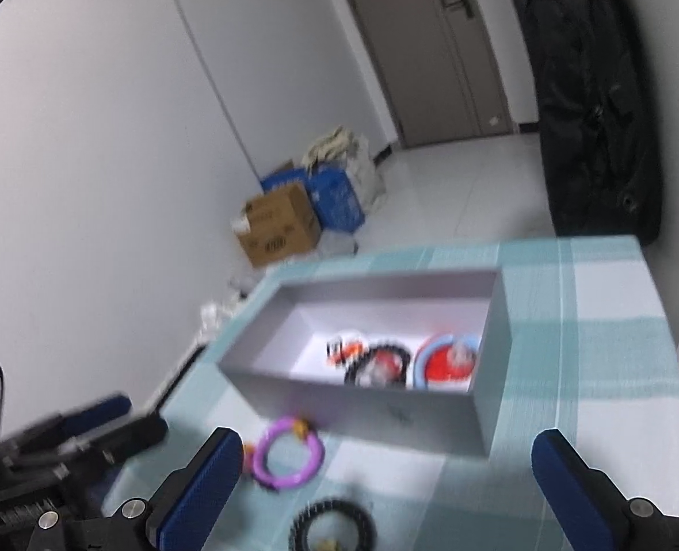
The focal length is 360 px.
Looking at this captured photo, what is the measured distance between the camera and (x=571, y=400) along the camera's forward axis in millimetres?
162

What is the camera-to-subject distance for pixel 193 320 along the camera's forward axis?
1155mm

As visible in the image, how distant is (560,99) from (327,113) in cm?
175.3

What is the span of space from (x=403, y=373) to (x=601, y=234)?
0.35 meters

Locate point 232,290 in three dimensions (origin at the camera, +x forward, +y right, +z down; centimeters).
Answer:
(131.0, -40.7, 4.7)

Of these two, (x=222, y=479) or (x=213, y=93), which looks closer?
(x=222, y=479)

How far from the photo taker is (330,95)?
75.39 inches

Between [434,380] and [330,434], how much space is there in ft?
0.26

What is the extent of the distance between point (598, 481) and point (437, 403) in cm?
9.1

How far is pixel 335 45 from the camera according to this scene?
1.97 metres

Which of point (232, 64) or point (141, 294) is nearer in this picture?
point (141, 294)

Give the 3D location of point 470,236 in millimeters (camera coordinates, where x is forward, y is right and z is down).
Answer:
(1180, 454, -145)

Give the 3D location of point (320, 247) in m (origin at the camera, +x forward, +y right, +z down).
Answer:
(1.268, -0.069, -0.100)

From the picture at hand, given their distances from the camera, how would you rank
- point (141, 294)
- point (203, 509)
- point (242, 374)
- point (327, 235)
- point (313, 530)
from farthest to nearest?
1. point (327, 235)
2. point (141, 294)
3. point (242, 374)
4. point (313, 530)
5. point (203, 509)

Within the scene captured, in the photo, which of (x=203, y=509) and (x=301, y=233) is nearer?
(x=203, y=509)

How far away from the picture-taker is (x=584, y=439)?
0.454 ft

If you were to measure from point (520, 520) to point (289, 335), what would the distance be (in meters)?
0.23

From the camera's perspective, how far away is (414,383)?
209 mm

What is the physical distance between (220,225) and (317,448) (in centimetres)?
119.5

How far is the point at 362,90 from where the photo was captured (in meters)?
2.24

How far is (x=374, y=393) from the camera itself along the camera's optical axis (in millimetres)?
162

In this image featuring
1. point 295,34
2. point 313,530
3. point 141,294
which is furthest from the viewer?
point 295,34

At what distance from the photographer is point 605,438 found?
132mm
